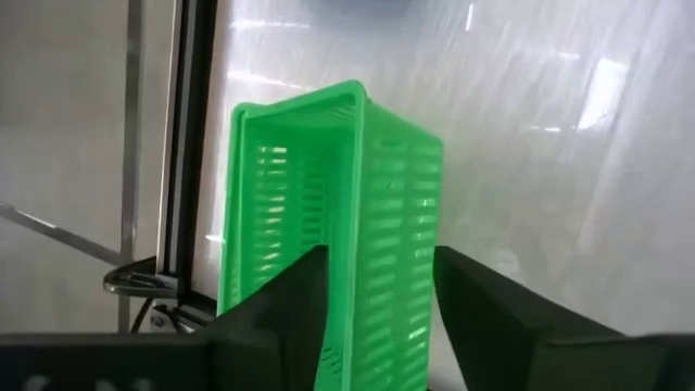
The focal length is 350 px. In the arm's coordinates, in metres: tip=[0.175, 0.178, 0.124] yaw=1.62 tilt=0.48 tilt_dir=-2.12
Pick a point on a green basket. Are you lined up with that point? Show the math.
Green basket: pixel (333, 180)
Spot straight below the gripper: (446, 210)
Offset right in the image: about -0.065 m
Offset up in the image: about 0.020 m
Image right, in the arm's axes = (cos(yaw), sin(yaw)) = (cos(1.62), sin(1.62)) = (-0.049, 0.999)
Image up, in the arm's axes = (-sin(yaw), cos(yaw)) = (-0.999, -0.049)
Move = offset right * image right + offset up * image up = -0.065 * (-0.049, 0.999) + 0.020 * (-0.999, -0.049) = (-0.017, -0.066) m
New position = tip + move = (0.175, 0.178) + (-0.017, -0.066) = (0.158, 0.112) m
Distance to move = sqrt((-0.017)^2 + (-0.066)^2) = 0.068 m
Lined up (within 0.02 m)? 0.068 >= 0.02, so no
